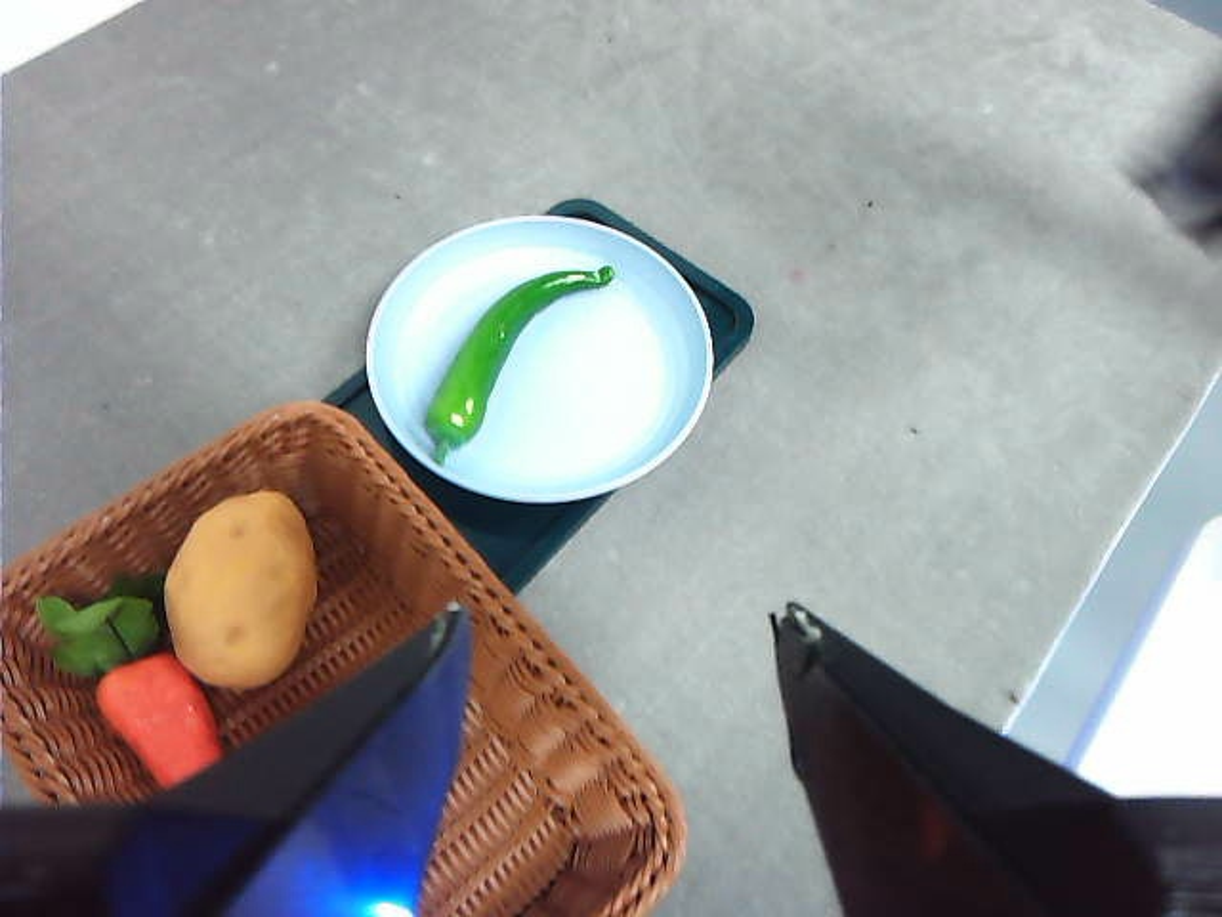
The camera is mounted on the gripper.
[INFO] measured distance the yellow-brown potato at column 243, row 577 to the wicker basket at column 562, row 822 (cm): 18.2
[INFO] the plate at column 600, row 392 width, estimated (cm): 20.2
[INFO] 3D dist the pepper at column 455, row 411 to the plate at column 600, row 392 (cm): 8.9
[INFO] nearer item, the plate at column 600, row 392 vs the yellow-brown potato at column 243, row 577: yellow-brown potato
